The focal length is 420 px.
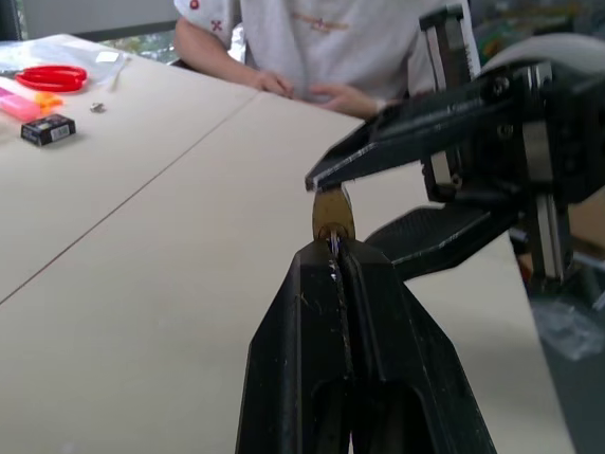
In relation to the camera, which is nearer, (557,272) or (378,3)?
(557,272)

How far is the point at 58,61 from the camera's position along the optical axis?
1.779 feet

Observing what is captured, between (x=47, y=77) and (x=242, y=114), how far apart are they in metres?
0.24

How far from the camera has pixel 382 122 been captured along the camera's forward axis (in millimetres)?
110

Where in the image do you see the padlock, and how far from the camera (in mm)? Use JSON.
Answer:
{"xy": [334, 212], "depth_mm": 101}

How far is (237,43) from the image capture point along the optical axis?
0.82 m

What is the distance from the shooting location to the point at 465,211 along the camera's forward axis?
14.1 cm

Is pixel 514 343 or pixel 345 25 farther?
pixel 345 25

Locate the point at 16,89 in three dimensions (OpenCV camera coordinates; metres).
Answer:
(-0.330, -0.159, 0.463)

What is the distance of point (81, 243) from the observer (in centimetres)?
30.7

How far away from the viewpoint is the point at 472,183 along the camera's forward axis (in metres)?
0.15

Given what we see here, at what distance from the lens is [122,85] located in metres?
0.55

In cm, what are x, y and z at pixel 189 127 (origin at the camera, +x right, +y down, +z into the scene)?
(-13.5, -11.9, 49.2)

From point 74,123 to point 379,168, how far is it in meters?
0.43

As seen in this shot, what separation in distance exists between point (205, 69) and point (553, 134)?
2.461 ft

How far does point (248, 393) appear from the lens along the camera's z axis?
0.06 m

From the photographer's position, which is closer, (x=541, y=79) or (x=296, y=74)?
(x=541, y=79)

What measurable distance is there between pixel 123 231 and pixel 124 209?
0.03 metres
